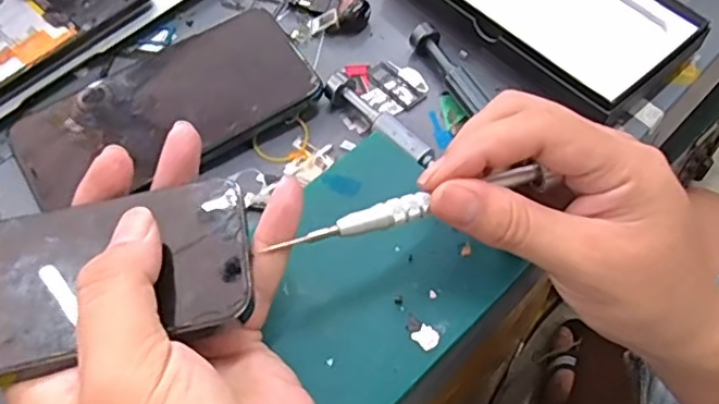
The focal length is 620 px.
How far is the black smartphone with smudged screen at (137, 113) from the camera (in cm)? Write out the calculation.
Endpoints: (26, 184), (302, 55)
Physical span ~ 16.4 cm
Span in the image = sqrt((302 - 26)**2 + (184 - 55)**2) = 305 px
Depth = focal length * physical span / span in the image = 620 * 16.4 / 305 = 33.3 cm
